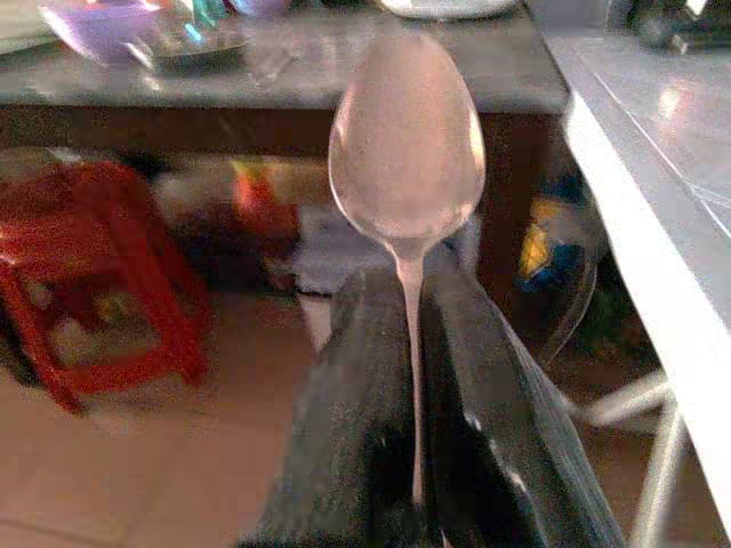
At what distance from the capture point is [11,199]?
2.908 ft

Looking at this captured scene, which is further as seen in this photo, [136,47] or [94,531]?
[94,531]

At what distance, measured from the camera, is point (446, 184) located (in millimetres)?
114

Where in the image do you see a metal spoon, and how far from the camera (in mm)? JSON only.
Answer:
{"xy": [406, 150], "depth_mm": 115}

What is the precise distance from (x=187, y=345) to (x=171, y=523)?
0.357 meters

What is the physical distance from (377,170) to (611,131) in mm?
298

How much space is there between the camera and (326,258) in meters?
1.003

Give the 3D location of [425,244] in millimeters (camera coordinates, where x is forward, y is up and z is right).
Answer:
(116, 5, 15)

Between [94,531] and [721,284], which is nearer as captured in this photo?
[721,284]

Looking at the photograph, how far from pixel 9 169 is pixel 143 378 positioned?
0.522 meters

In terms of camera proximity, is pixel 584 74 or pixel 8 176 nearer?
pixel 584 74

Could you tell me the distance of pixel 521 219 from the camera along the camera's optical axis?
1.801 ft

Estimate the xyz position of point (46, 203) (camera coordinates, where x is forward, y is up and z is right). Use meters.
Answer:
(0.869, 0.118, -0.603)

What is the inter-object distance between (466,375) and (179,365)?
109.1 centimetres

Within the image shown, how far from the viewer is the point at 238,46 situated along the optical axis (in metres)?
0.576

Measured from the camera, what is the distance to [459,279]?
9.0cm

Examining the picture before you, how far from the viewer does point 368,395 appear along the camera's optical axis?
6.0 centimetres

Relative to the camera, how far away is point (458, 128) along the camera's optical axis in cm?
11.6
